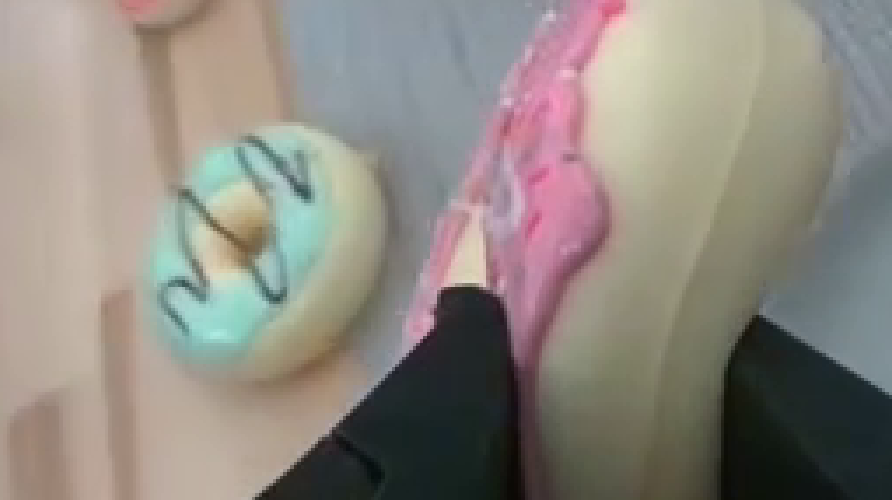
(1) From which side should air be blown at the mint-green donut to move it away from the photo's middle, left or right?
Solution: right
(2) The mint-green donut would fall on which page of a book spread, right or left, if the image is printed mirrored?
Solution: right
